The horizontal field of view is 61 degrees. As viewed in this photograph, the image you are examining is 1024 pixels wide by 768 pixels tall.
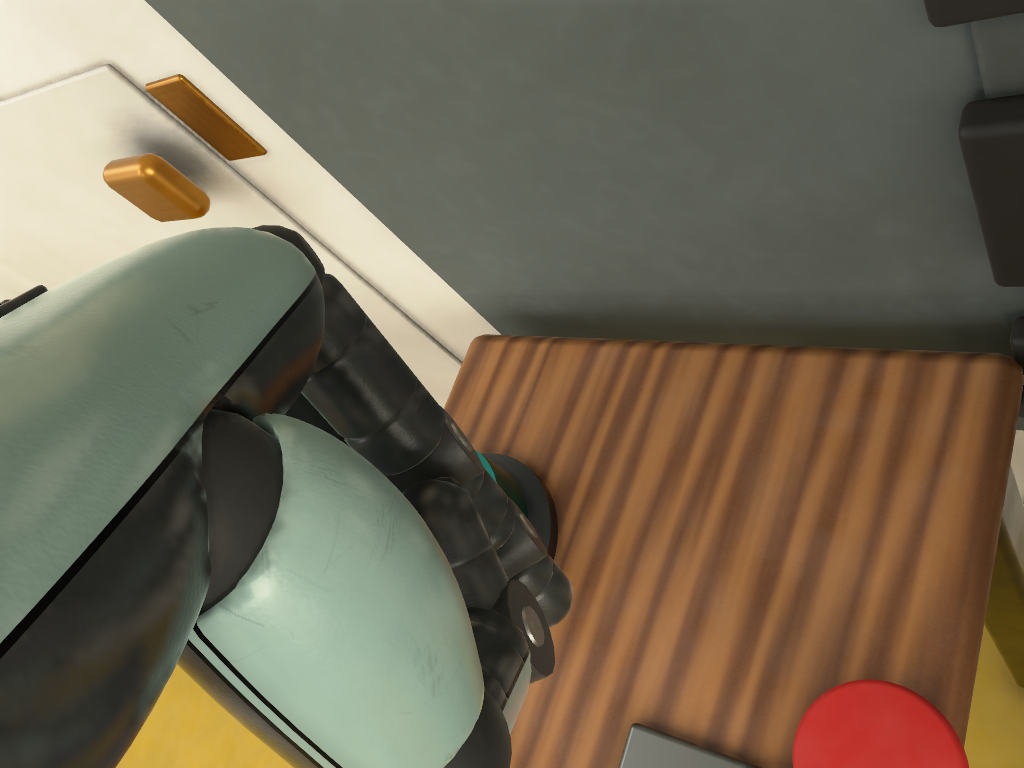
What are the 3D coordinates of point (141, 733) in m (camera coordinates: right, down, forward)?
(-0.876, 0.826, 2.040)

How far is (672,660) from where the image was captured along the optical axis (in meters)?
0.605

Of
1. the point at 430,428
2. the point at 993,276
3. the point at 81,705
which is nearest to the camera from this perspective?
the point at 81,705

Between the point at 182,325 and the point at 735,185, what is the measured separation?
537 millimetres

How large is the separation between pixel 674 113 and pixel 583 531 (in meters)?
0.332

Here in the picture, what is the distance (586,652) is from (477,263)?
37.1cm

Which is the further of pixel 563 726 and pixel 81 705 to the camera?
pixel 563 726

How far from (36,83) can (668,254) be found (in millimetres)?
621

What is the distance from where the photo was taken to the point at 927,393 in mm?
597

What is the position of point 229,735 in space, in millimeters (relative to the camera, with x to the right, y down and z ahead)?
(-616, 767, 1883)

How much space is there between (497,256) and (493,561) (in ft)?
2.182

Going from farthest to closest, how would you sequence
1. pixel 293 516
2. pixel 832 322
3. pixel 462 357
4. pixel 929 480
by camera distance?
pixel 462 357 > pixel 832 322 > pixel 929 480 > pixel 293 516

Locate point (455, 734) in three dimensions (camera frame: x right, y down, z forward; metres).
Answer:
(-0.007, 0.041, 0.101)

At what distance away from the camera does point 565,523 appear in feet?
2.328

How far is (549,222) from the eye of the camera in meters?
0.706

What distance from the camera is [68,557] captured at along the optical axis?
0.211 ft

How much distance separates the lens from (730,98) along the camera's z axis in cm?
50.8

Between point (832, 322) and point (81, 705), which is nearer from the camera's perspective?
point (81, 705)

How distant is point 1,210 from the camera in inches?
46.73

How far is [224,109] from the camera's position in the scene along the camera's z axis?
2.441 feet

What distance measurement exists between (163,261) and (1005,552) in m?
0.774

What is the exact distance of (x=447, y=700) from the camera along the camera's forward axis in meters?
0.100

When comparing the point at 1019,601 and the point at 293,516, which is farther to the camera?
the point at 1019,601
